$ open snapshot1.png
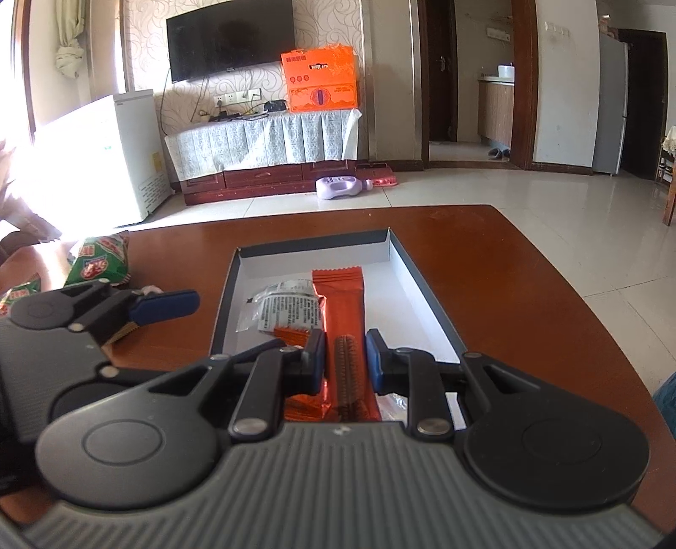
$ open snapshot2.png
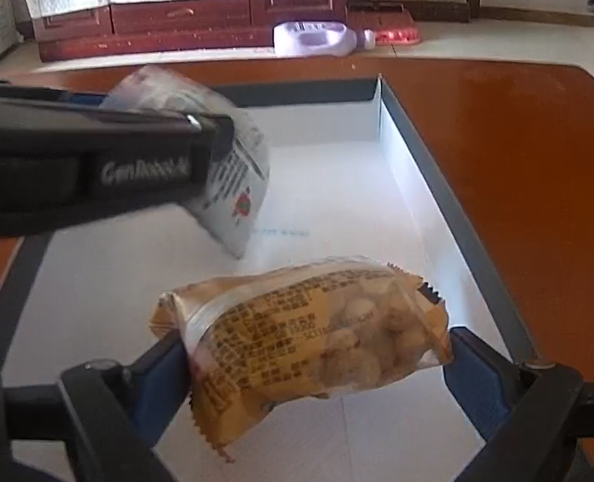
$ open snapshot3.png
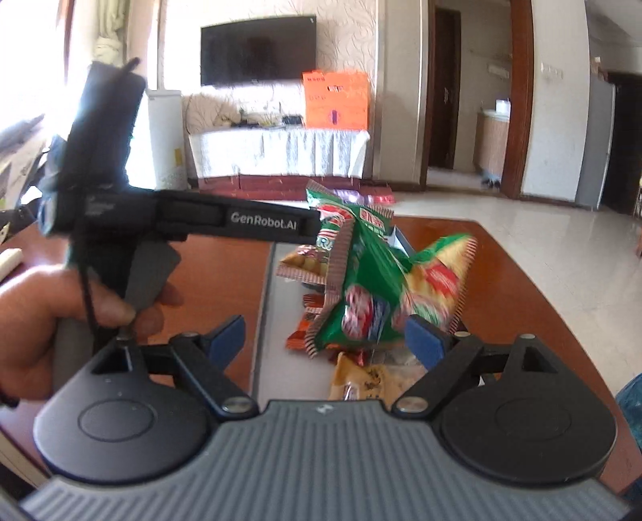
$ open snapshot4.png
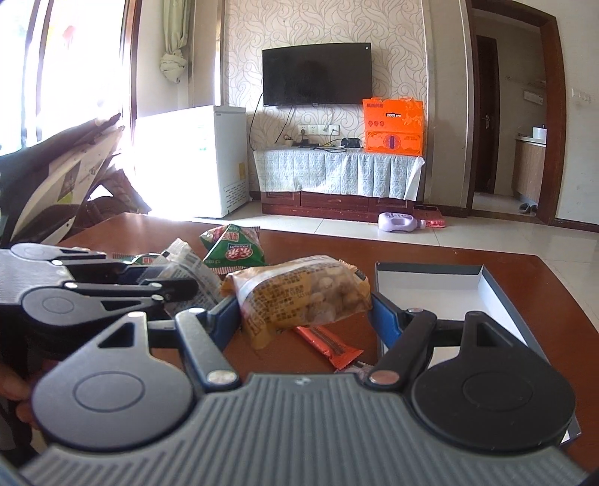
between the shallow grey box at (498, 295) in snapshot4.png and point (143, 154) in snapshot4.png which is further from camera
point (143, 154) in snapshot4.png
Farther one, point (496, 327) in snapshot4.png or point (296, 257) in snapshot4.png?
point (296, 257) in snapshot4.png
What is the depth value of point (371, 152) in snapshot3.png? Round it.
2.2 m
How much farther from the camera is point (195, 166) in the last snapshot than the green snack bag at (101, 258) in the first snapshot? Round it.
1.7 m
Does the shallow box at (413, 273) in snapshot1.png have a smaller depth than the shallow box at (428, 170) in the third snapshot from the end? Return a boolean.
false
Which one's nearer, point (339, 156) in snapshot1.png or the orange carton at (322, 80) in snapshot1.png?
the orange carton at (322, 80) in snapshot1.png
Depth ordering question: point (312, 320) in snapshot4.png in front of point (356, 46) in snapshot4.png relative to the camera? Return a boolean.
true
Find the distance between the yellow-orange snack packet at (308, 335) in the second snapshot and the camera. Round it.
0.1 m
